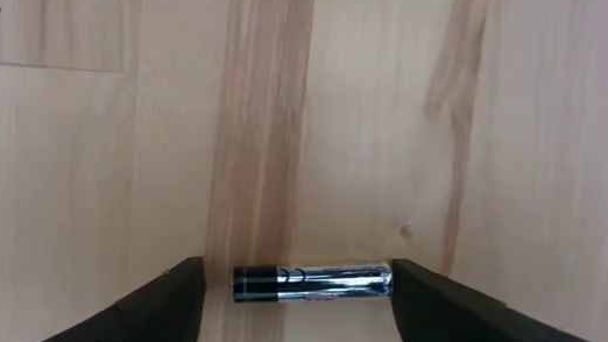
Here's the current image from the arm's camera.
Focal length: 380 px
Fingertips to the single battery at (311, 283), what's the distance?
approximately 1.0 cm
